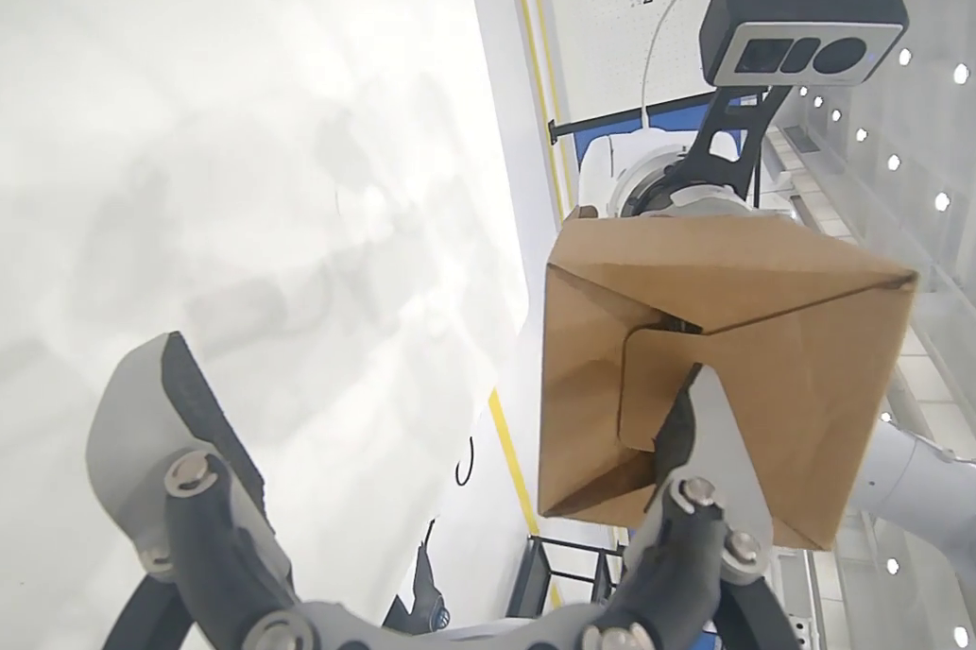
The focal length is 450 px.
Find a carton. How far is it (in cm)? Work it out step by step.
Position in the image: (772, 332)
Opposite edges: (544, 346), (886, 390)
Apparent size = sqrt((886 - 544)**2 + (390 - 346)**2) = 345 px
Real size ~ 8.7 cm
Distance from the camera = focal length * real size / apparent size = 450 * 8.7 / 345 = 11.3 cm
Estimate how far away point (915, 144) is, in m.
4.279
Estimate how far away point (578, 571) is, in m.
2.641
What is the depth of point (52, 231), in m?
0.161
